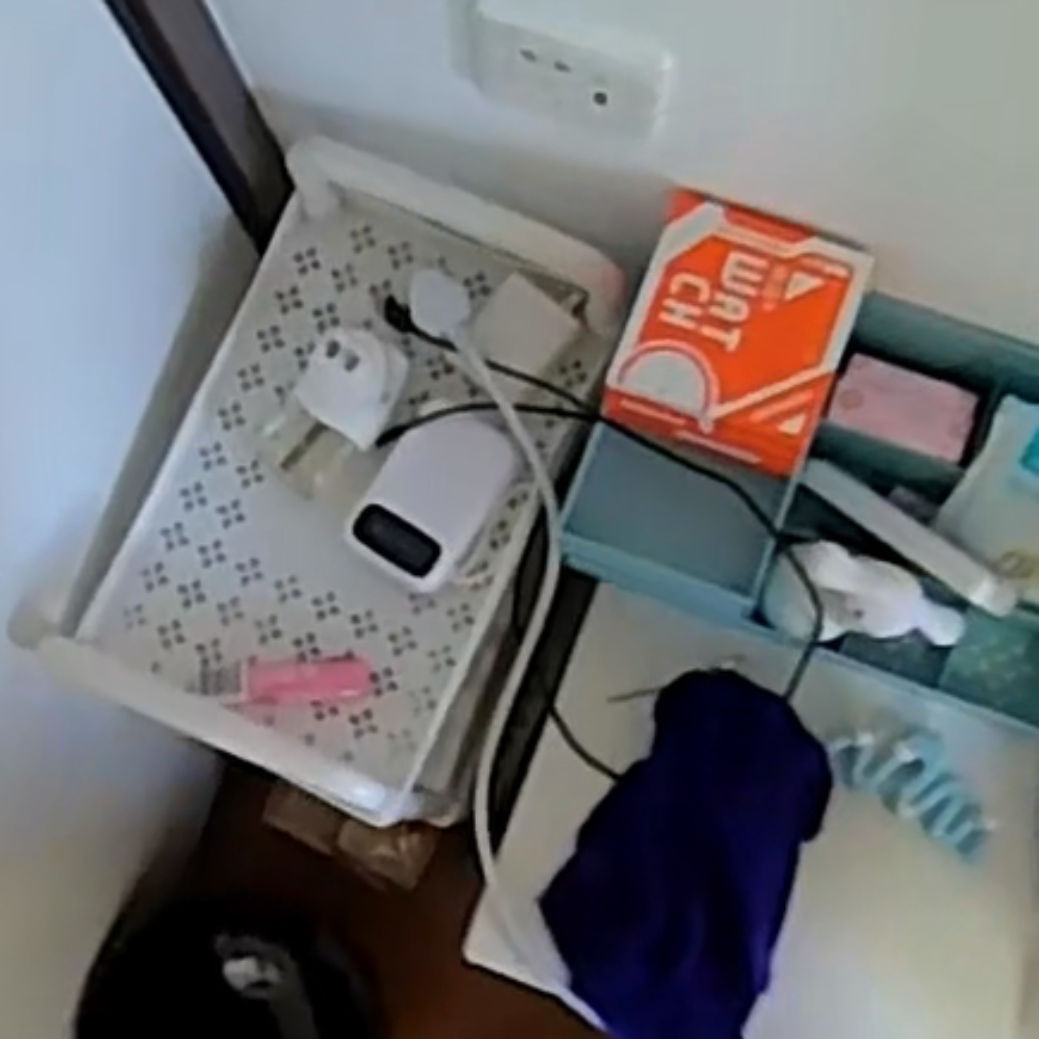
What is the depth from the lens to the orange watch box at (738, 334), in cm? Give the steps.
Edges: (772, 214), (690, 447)
True size across the line of sight ≈ 12.4 cm
Apparent size = √((772 − 690)² + (447 − 214)²) = 247 px
Focal length ≈ 1590 px
Depth = focal length × true size ÷ apparent size = 1590 × 12.4 ÷ 247 = 79.8 cm
